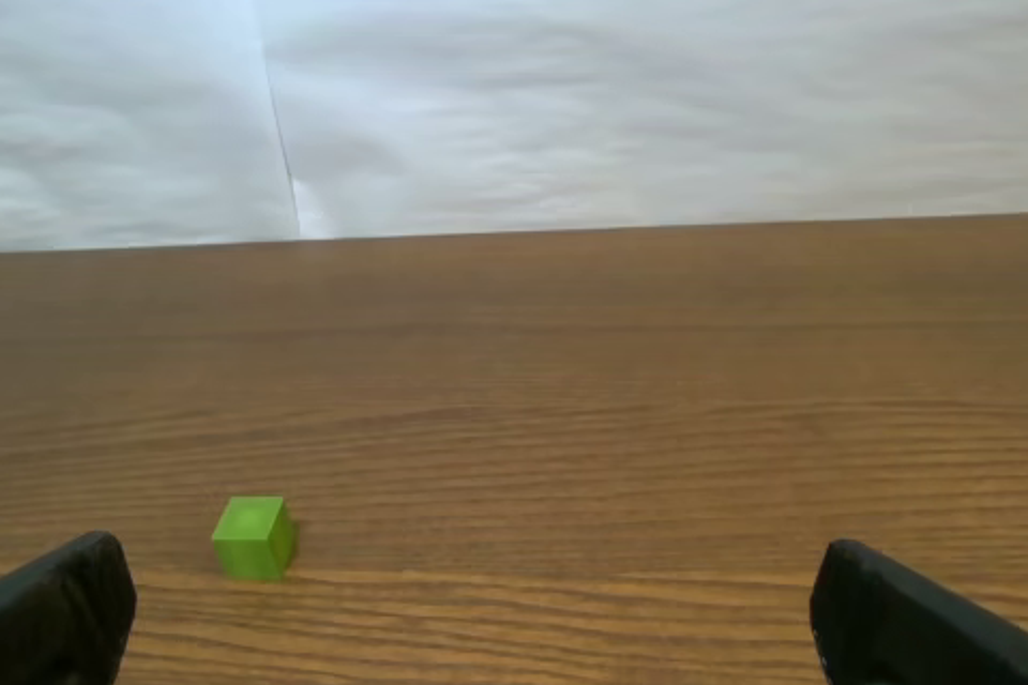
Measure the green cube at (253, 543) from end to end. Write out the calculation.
Physical span: about 3.6 cm
Endpoints: (253, 497), (253, 579)
Span in the image = 579 - 497 = 82 px
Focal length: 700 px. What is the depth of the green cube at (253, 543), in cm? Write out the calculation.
Depth = focal length * physical span / span in the image = 700 * 3.6 / 82 = 30.7 cm
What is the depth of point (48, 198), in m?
0.661
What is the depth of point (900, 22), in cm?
51.5
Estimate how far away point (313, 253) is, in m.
0.628
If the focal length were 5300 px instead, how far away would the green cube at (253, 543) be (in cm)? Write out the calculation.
Depth = focal length * physical span / span in the image = 5300 * 3.6 / 82 = 232.7 cm
